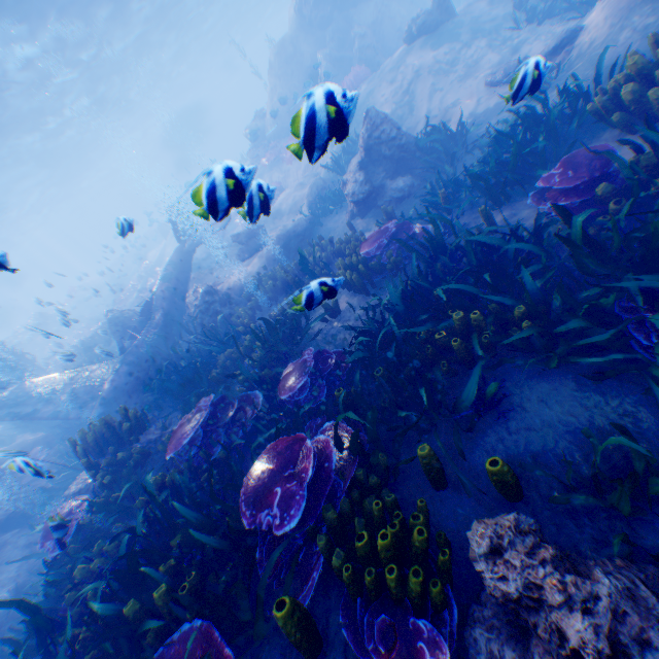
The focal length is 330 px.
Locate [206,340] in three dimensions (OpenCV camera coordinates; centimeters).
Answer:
(-368, 32, 984)

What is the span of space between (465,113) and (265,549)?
12.6m

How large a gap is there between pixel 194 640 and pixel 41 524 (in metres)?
8.31

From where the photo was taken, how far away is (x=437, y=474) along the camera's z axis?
345 cm

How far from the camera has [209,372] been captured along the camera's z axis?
8.57m

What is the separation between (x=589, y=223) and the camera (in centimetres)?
447

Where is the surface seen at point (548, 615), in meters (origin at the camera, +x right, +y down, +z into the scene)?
(1.37, 1.80, 2.07)

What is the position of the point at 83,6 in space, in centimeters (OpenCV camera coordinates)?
(-1283, -1687, 1722)

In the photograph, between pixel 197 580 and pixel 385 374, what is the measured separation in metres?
3.03

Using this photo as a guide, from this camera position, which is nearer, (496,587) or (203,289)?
(496,587)

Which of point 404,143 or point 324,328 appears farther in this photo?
point 404,143

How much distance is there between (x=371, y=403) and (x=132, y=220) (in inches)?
234

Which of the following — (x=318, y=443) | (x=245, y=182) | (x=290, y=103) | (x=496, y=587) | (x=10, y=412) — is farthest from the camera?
(x=290, y=103)

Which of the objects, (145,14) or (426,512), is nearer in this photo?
(426,512)

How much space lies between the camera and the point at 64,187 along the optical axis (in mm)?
44656

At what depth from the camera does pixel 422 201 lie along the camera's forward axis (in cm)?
827

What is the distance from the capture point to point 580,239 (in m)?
3.44

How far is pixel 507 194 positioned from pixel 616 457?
481 cm

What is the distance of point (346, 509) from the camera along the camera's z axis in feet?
11.1

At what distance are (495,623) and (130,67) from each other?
39.4 meters

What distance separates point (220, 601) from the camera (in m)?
3.01

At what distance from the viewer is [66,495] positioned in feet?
22.3

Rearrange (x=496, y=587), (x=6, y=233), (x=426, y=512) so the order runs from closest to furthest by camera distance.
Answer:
(x=496, y=587), (x=426, y=512), (x=6, y=233)
